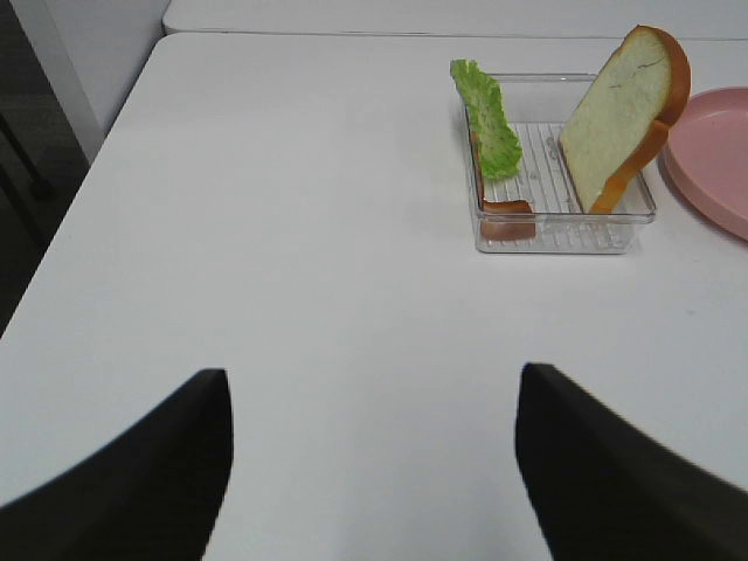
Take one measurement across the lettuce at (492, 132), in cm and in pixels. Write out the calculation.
Physical size ~ 10.8 cm
Endpoints: (470, 61), (507, 177)
Size in the image = sqrt((507 - 470)**2 + (177 - 61)**2) = 122 px
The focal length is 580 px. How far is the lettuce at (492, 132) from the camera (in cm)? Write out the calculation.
Depth = focal length * physical size / size in the image = 580 * 10.8 / 122 = 51.3 cm
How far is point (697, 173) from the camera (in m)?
0.521
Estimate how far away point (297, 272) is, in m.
0.459
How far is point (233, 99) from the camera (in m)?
0.609
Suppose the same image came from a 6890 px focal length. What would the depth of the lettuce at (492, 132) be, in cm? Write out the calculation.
Depth = focal length * physical size / size in the image = 6890 * 10.8 / 122 = 609.9 cm
